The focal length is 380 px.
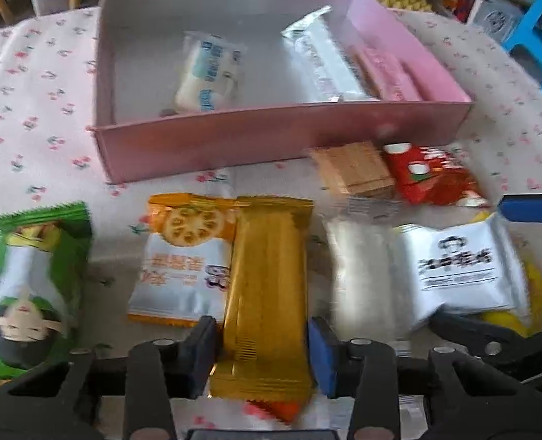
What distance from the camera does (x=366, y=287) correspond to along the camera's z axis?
0.573ft

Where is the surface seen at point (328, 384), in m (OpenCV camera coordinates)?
(0.016, 0.046, 0.098)

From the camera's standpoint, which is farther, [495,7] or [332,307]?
[495,7]

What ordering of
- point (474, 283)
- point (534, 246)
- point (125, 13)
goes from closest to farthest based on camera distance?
point (474, 283)
point (534, 246)
point (125, 13)

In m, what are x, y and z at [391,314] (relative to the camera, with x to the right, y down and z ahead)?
(0.057, 0.044, 0.169)

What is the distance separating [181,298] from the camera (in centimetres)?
16.5

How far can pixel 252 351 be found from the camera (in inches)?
5.40

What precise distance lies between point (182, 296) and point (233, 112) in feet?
0.311

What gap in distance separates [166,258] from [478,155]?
25.0 cm

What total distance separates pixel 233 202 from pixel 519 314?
16.7cm

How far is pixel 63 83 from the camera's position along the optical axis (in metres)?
0.253

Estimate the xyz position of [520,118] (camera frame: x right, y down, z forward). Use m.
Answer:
(0.255, -0.106, 0.317)

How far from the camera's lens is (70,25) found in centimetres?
30.1

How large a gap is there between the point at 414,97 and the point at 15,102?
0.305m

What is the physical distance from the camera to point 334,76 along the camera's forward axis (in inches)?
9.85

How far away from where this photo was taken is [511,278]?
17.6 centimetres

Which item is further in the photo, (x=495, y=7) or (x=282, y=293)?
(x=495, y=7)

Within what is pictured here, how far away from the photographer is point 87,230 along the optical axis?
6.47 inches

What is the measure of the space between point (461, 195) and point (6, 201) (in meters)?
0.292

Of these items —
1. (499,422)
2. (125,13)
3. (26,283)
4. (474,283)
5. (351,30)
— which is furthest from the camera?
(351,30)

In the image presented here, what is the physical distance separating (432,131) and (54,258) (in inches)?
9.79

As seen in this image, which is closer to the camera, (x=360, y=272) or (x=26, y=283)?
(x=26, y=283)

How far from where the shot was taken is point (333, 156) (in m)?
0.220
